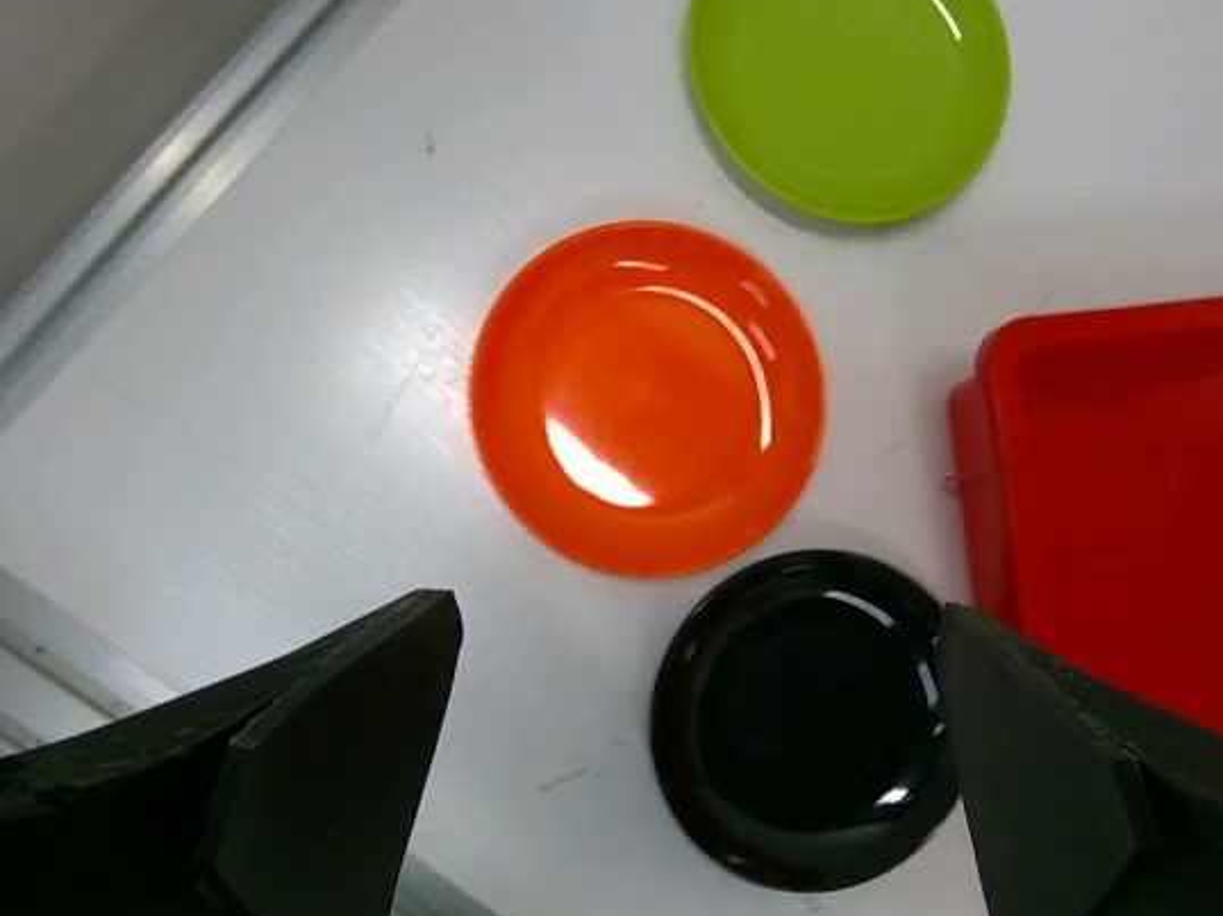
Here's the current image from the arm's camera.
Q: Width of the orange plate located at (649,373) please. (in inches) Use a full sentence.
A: For the orange plate located at (649,373), the width is 5.9 inches.
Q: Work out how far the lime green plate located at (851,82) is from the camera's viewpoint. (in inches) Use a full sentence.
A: The estimated depth of the lime green plate located at (851,82) from the camera is 15.9 inches.
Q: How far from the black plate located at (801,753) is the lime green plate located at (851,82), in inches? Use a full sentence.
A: The distance of the lime green plate located at (851,82) from the black plate located at (801,753) is about 11.9 inches.
